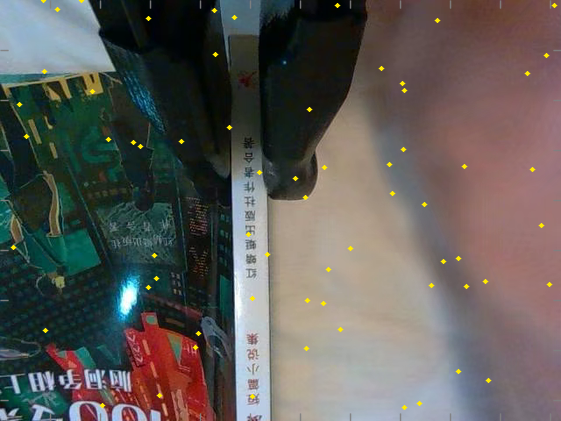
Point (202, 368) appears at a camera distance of 5.3 inches.
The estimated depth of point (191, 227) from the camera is 5.0 inches.
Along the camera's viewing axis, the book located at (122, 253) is 5.3 inches out.
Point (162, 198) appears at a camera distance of 5.0 inches.
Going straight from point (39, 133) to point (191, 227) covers 2.6 inches.
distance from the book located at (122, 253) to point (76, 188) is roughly 1.2 inches
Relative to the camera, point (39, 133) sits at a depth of 5.0 inches.
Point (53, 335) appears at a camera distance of 5.7 inches.
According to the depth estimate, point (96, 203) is 5.2 inches from the camera.
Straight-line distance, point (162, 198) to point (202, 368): 2.6 inches.
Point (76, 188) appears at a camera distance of 5.2 inches.
